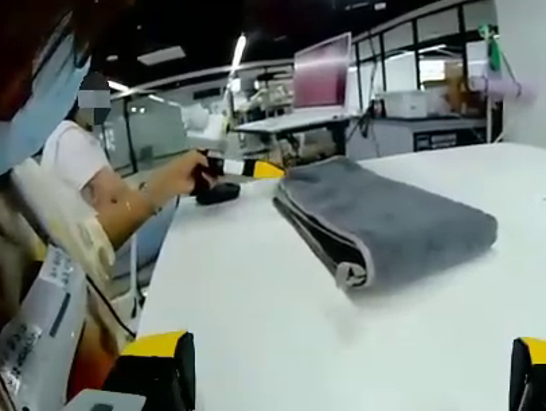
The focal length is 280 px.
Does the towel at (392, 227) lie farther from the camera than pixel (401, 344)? Yes.
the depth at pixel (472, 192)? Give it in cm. About 41 cm.
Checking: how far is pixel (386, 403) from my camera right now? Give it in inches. About 5 in.
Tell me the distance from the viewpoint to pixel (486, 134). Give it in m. About 2.04 m.
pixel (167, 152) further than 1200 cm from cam No.
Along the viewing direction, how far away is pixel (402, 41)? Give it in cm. About 402 cm.
